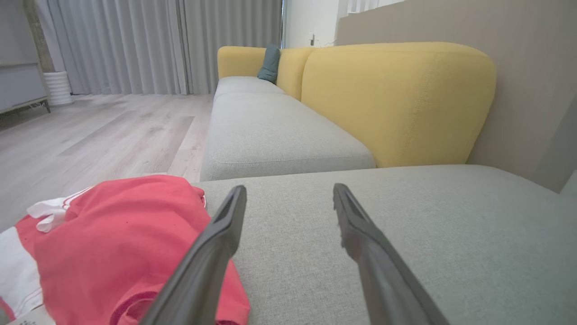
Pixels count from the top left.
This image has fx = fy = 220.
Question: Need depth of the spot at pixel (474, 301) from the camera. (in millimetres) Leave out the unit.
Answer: 234

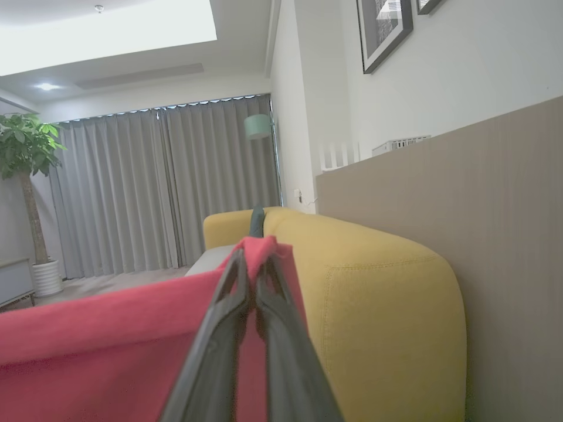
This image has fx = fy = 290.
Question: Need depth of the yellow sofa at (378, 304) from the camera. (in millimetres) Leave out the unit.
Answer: 549

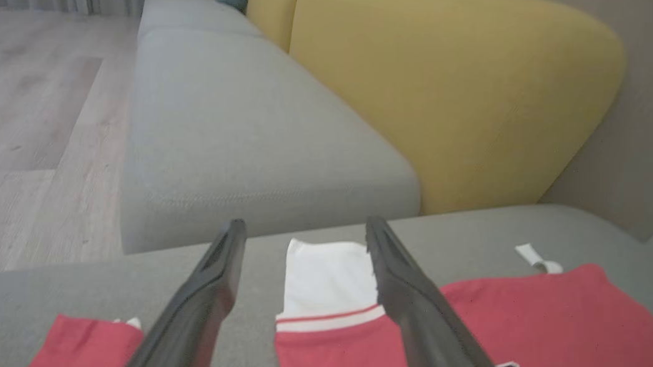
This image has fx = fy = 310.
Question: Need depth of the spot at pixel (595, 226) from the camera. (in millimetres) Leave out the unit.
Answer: 577

